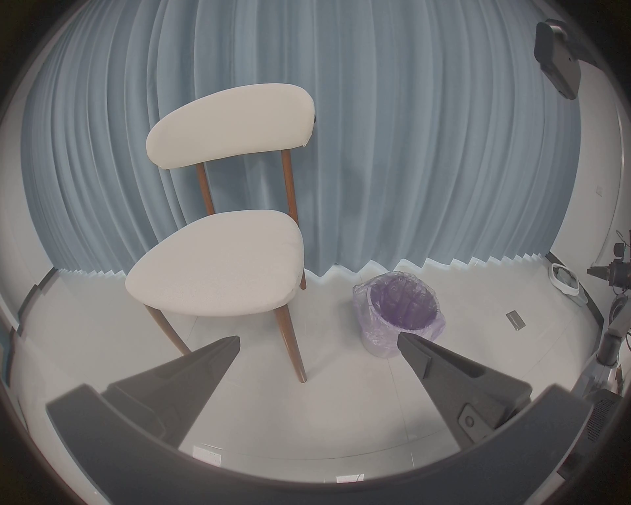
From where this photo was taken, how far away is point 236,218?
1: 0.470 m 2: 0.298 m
1
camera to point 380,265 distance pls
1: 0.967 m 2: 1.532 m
1
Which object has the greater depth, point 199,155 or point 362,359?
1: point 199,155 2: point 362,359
2
